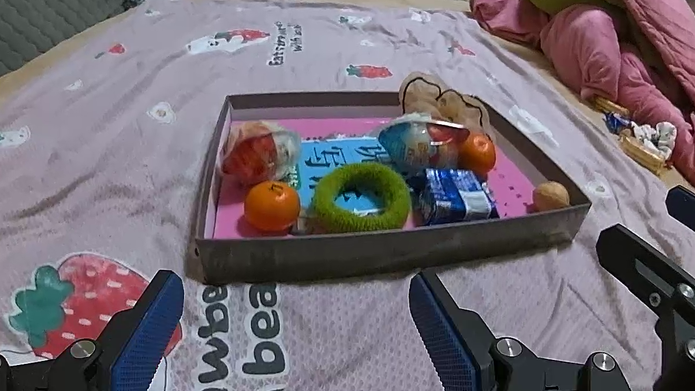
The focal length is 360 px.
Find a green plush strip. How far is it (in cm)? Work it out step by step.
Pixel: (374, 178)
Edge pixels: (312, 201), (409, 194)
Apparent size = √((409 - 312)² + (201 - 194)²) = 97 px
Real size ≈ 6.9 cm
Depth = focal length × real size / apparent size = 360 × 6.9 / 97 = 25.6 cm
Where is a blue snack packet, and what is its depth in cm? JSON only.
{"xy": [454, 194], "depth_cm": 23.6}
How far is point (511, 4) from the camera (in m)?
0.828
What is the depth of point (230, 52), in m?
0.563
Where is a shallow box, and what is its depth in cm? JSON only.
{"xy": [351, 254], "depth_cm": 20.6}
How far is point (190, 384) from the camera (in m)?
0.154
